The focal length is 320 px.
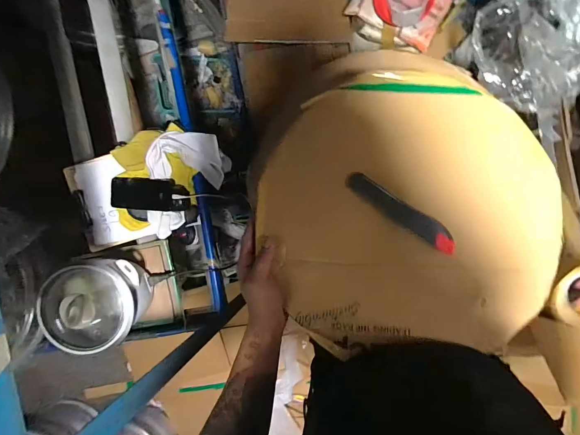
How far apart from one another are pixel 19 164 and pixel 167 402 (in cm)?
145.7

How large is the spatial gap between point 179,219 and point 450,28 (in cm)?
125.1

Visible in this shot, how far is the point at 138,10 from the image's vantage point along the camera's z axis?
1559 mm

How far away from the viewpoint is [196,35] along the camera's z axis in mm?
1612

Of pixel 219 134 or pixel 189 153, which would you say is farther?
pixel 219 134

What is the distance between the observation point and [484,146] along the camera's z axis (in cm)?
40.0

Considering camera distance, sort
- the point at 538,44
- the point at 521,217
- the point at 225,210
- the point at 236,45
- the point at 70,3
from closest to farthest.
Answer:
1. the point at 521,217
2. the point at 538,44
3. the point at 70,3
4. the point at 225,210
5. the point at 236,45

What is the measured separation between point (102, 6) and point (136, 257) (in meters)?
0.686

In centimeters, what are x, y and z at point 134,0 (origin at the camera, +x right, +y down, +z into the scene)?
(-69.8, -98.6, 154.5)

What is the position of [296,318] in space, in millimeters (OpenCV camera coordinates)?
(11, 140, 446)

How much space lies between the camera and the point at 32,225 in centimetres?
102.9

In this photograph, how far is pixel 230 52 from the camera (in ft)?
4.840

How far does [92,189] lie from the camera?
0.927 metres

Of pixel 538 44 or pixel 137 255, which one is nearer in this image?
pixel 538 44

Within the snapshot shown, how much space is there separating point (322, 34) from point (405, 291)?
1.432 m

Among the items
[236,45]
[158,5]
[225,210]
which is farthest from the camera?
[236,45]

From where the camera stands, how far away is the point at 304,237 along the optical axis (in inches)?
17.94

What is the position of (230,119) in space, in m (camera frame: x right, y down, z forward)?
(-0.247, -0.420, 1.417)

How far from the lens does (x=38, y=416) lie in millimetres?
1726

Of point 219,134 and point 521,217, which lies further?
point 219,134

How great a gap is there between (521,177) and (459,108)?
12.0 cm

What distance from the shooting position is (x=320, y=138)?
0.457 m

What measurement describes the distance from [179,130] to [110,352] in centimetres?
165.9
